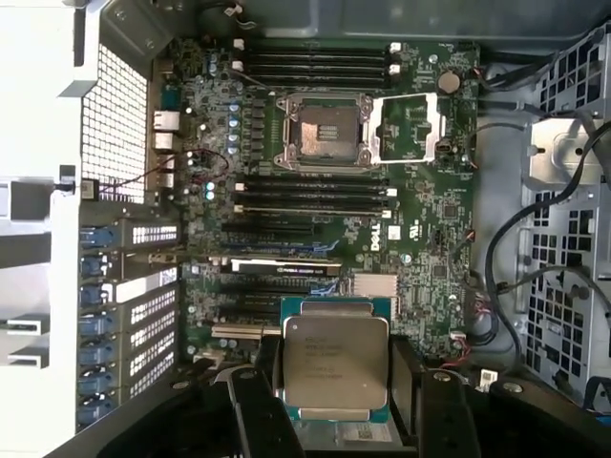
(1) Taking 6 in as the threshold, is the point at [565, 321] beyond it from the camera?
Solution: yep
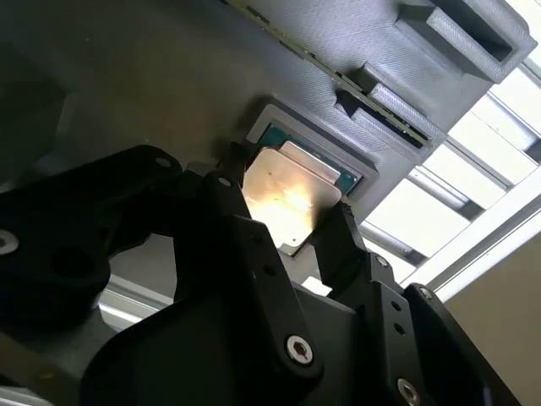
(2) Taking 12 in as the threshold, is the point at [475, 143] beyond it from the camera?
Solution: nope
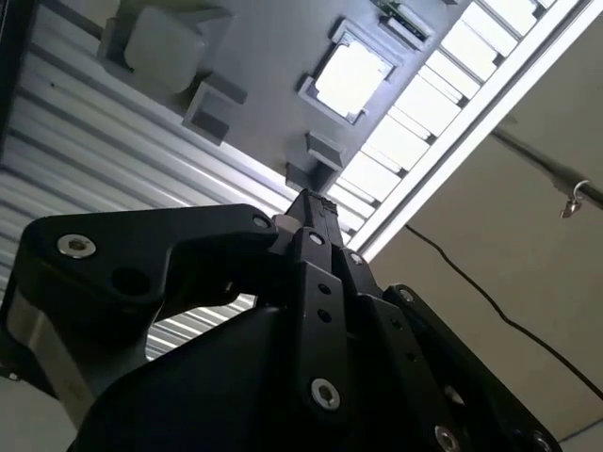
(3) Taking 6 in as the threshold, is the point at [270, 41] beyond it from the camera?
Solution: yep
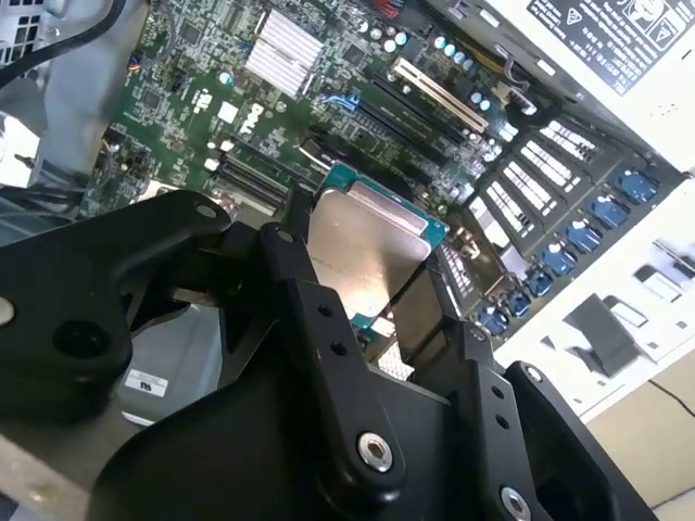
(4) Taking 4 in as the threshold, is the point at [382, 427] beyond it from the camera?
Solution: nope
